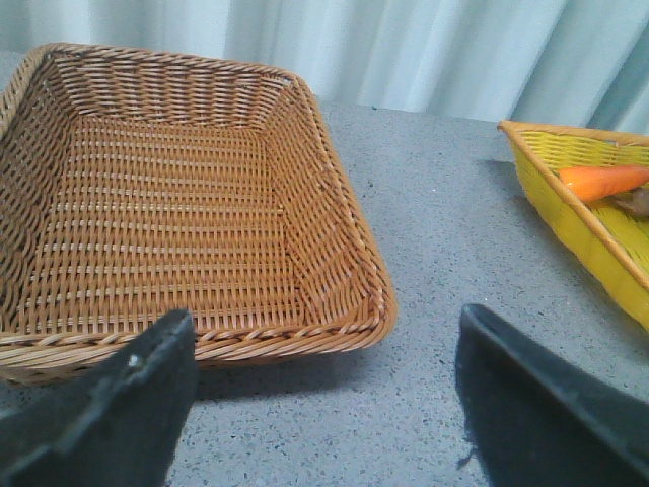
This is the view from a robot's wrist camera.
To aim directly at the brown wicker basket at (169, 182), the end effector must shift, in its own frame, down.
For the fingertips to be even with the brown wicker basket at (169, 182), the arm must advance 11.5 in.
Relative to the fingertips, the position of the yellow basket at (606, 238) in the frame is higher.
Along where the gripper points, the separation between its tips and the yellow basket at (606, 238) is 10.4 in.
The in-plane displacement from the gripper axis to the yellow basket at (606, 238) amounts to 8.8 in right and 3.1 in down.
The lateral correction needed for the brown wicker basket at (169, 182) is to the left.
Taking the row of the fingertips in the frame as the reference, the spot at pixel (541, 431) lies below it.
